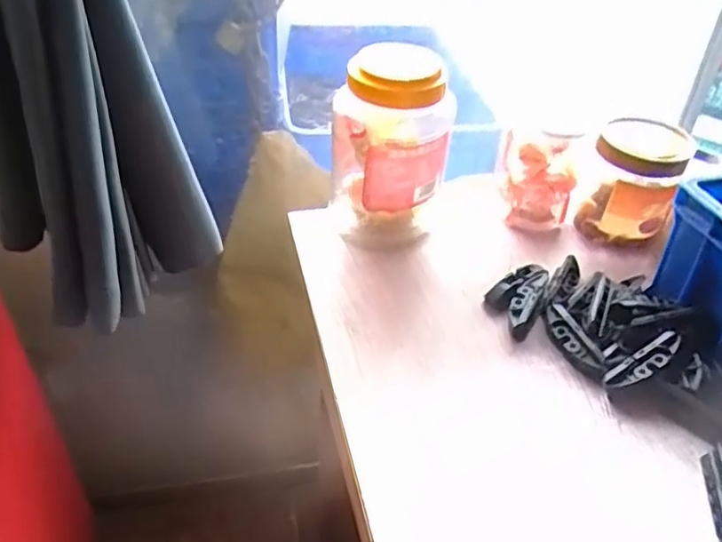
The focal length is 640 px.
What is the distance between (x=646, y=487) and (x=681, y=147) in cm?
31.4

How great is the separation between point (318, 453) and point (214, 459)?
7.74 inches

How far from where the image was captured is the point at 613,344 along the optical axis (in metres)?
0.511

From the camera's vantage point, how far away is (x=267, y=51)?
974mm

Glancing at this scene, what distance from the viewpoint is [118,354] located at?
3.991ft

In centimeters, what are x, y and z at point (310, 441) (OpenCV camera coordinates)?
(-9.5, 31.9, 120.6)

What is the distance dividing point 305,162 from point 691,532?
0.709 m

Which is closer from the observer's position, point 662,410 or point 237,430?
point 662,410

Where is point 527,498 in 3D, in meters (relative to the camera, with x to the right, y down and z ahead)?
(0.110, 0.150, 0.424)

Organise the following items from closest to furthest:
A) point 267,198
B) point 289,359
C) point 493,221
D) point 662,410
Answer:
1. point 662,410
2. point 493,221
3. point 267,198
4. point 289,359

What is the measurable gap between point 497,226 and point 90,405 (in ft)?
2.971

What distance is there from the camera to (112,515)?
1178mm

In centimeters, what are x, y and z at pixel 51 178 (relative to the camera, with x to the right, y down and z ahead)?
(-41.2, -12.4, 85.9)

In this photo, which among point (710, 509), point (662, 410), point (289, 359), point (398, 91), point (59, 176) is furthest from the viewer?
point (289, 359)

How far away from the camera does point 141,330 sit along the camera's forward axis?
4.007 feet

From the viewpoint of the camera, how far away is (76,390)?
121.7 cm

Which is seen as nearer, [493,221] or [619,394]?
[619,394]

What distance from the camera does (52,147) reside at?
808 mm

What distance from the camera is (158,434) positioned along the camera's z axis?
1224 millimetres

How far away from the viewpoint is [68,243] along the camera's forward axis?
3.029 feet

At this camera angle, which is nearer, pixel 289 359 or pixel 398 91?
pixel 398 91

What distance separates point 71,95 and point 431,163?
40.0 centimetres

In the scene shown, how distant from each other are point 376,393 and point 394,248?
192 mm
